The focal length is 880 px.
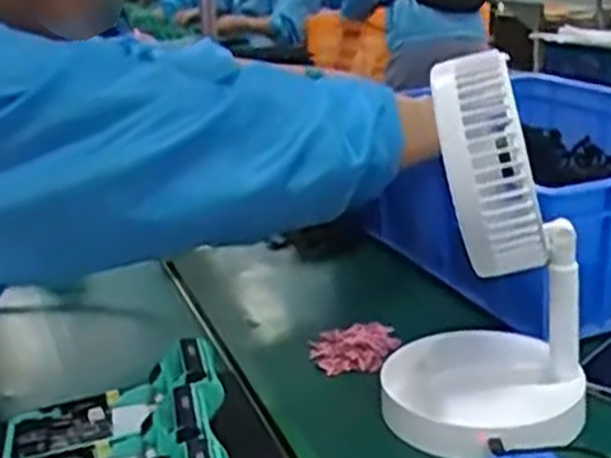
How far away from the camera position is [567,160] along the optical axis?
1079 millimetres

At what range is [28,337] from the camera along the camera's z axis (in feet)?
3.640

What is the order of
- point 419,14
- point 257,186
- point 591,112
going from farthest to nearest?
point 419,14
point 591,112
point 257,186

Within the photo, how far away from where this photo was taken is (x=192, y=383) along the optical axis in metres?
0.651

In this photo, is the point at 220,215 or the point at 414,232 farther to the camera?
the point at 414,232

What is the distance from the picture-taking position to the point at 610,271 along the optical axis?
75.8cm

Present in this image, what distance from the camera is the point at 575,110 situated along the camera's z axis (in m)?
1.109

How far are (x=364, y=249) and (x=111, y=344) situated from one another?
39.8 cm

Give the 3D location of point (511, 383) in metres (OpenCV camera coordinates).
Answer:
(0.163, 0.123, 0.702)

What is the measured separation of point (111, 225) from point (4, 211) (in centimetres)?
7.6

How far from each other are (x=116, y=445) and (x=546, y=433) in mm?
315

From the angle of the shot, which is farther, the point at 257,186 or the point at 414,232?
the point at 414,232

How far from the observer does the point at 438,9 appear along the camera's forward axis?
7.105ft

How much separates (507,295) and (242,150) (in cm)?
33.6

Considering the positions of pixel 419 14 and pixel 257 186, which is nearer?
pixel 257 186

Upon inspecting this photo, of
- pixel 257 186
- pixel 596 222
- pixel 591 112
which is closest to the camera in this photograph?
pixel 257 186

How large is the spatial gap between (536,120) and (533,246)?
2.001 feet

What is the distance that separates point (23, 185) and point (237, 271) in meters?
0.468

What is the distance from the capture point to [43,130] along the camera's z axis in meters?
0.608

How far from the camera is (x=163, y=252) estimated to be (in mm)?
706

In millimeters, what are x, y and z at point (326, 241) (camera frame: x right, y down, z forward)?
(25, 14, 1053)

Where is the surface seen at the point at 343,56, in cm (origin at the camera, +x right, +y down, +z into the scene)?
(10.7, -49.1, 251.9)

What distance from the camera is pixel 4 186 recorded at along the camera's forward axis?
1.902ft
